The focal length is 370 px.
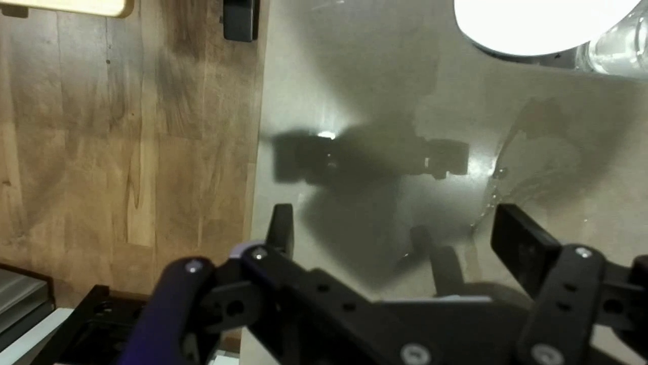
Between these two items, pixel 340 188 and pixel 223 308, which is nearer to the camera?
pixel 223 308

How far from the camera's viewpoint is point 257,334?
11.3 cm

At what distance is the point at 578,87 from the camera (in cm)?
19.4

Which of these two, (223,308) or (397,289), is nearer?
(223,308)

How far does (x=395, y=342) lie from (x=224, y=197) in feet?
3.811

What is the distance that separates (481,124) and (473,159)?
0.065 ft

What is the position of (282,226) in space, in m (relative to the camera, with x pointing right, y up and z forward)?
(-0.016, -0.016, 0.135)

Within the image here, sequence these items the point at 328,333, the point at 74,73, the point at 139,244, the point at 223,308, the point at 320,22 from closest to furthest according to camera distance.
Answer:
the point at 328,333
the point at 223,308
the point at 320,22
the point at 74,73
the point at 139,244

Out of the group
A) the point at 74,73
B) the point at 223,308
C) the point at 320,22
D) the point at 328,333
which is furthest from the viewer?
the point at 74,73

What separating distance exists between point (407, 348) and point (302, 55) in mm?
166

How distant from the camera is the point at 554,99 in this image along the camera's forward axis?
19.6 cm

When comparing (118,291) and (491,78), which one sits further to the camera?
(118,291)

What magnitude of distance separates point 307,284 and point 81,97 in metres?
1.300

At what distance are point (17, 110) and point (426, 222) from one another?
4.577ft

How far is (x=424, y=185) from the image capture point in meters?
0.215

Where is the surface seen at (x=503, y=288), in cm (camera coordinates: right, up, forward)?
(10.9, -6.5, 22.8)

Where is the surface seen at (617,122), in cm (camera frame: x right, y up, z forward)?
(15.4, 3.2, 19.7)

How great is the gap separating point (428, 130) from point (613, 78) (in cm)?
9.6

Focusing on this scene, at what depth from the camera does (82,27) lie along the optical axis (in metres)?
1.065

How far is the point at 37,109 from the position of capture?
1.143 meters

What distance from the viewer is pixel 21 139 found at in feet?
3.851

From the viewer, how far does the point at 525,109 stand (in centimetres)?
19.9

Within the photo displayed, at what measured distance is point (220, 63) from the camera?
1075 mm
